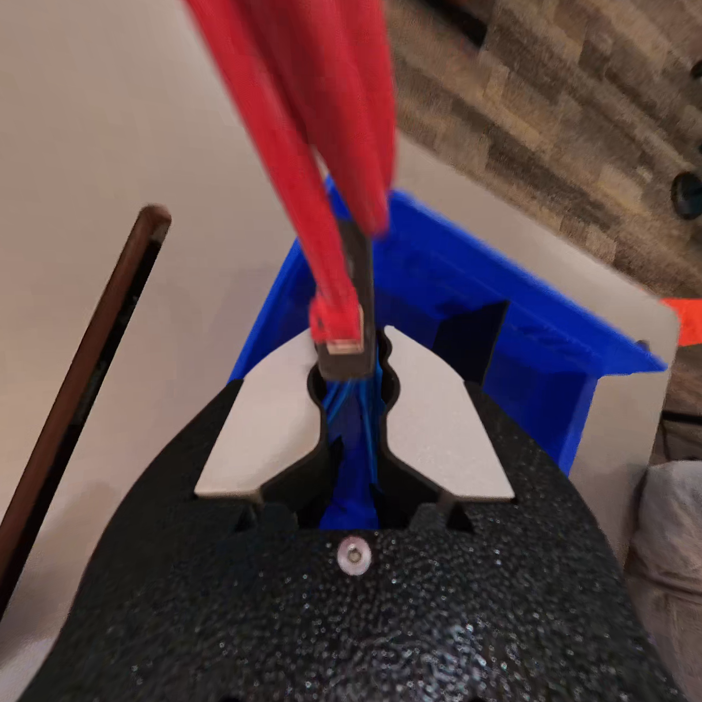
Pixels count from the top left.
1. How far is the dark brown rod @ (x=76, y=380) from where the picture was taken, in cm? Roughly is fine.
About 20 centimeters from the camera.
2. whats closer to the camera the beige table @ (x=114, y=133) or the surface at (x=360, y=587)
The surface at (x=360, y=587), I think.
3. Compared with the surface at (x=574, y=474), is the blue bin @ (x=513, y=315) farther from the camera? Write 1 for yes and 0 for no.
0
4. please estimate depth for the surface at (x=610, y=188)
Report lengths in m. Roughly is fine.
Depth: 1.39 meters.
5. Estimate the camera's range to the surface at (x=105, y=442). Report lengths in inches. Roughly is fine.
Somewhere near 8 inches.
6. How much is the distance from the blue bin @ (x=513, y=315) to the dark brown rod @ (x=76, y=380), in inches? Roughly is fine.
Looks like 12 inches.
